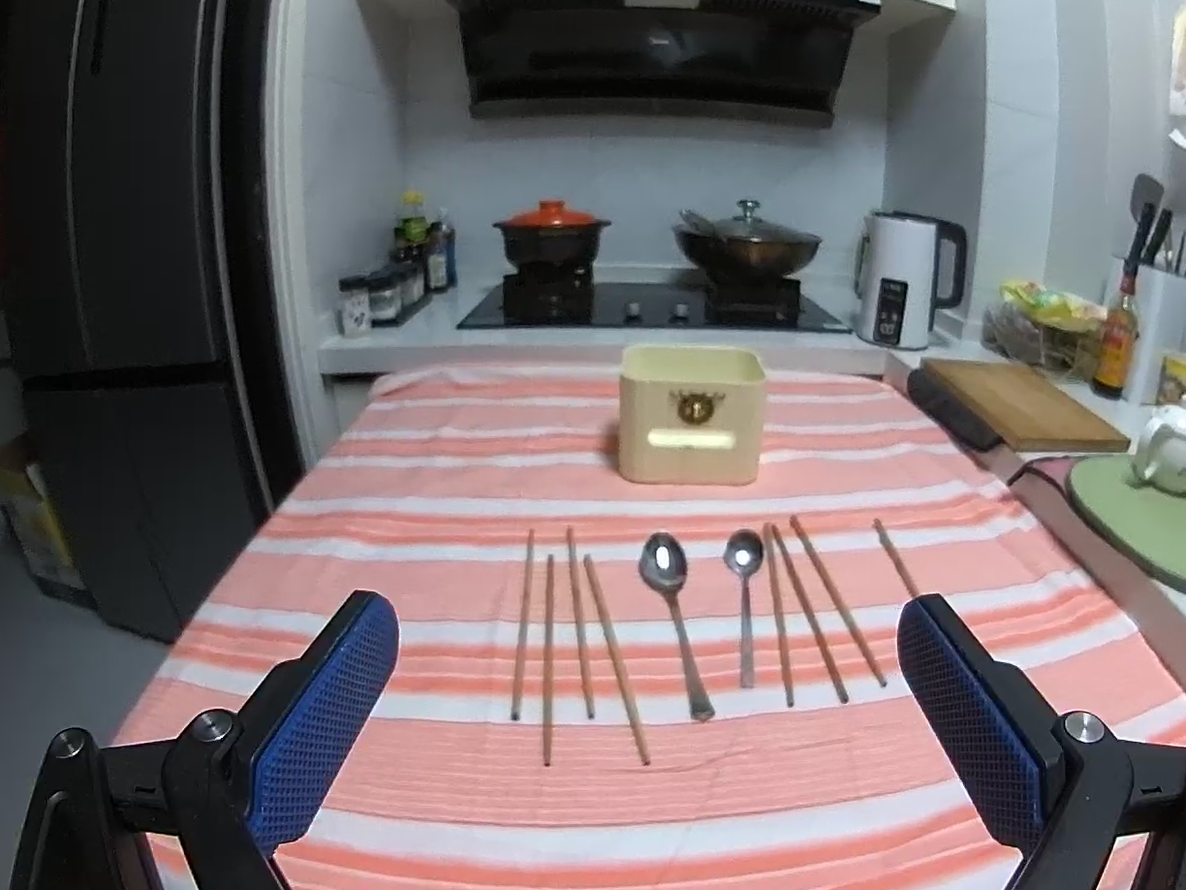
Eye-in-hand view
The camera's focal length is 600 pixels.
For the beige utensil holder, the width is 15.8 centimetres.
Out of the orange-and-white striped cloth and the long wooden chopstick at (807,545), the one further from the camera is the long wooden chopstick.
